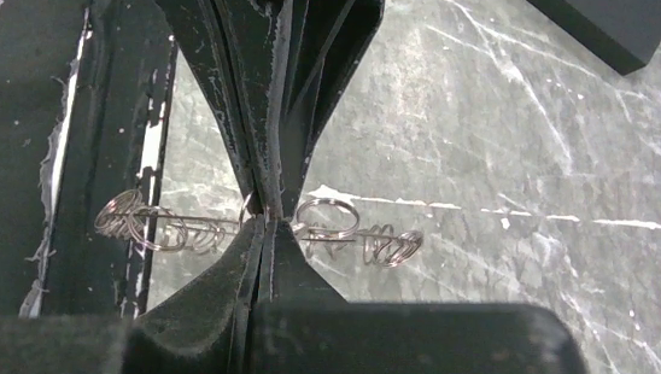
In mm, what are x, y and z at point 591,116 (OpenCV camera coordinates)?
(211, -58, 439)

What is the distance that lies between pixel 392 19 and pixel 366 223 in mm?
161

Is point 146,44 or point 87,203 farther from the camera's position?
point 146,44

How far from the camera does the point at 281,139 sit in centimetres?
15.2

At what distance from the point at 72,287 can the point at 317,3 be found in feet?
0.864

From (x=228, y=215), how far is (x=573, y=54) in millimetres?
312

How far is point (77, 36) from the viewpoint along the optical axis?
13.56 inches

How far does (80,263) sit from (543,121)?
360 millimetres

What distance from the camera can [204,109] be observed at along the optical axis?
0.363m

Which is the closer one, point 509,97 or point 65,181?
point 65,181

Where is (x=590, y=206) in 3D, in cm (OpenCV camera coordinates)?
(20.3, 1.5, 42.7)

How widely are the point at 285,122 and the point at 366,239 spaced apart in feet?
0.769

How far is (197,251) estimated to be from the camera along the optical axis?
1.145ft

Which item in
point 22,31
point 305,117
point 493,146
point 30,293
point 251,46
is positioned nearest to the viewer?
point 251,46

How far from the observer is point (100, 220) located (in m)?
0.331

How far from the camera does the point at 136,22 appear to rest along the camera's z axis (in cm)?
35.8

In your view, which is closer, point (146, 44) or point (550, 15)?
point (146, 44)

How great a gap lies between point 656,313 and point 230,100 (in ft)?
1.370

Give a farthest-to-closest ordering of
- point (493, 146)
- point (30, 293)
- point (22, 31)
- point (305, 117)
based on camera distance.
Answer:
point (493, 146) > point (22, 31) > point (30, 293) > point (305, 117)

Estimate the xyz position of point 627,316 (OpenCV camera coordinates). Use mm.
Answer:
(226, 99, 421)

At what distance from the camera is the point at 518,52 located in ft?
1.416

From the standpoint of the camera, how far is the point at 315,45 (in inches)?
6.06

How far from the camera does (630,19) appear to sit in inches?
17.02
